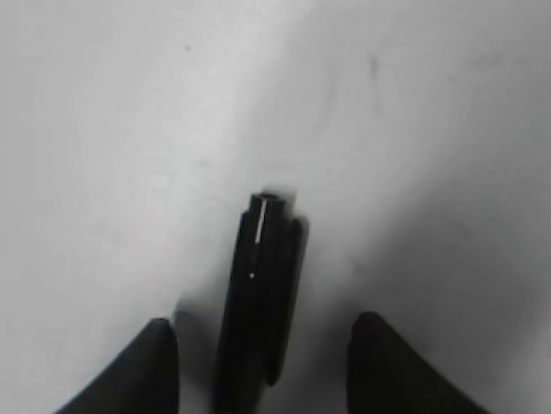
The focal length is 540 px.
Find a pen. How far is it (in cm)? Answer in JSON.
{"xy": [265, 279], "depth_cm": 10.4}
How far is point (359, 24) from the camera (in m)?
0.100
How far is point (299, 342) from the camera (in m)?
0.116
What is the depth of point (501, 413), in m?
0.116
